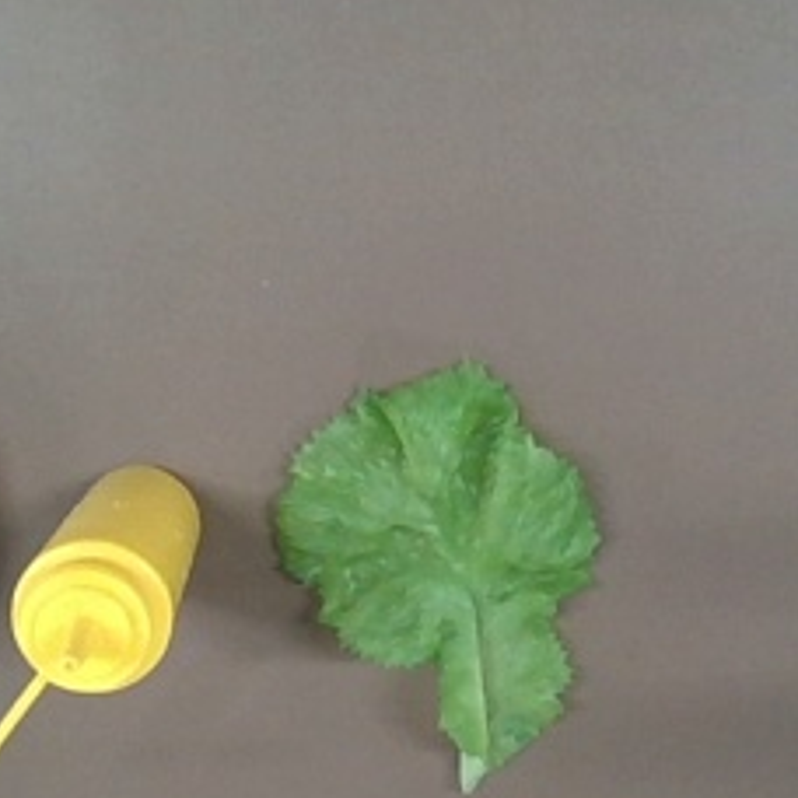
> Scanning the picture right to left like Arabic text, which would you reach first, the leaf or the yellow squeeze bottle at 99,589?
the leaf
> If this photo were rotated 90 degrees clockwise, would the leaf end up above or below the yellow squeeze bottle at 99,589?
below
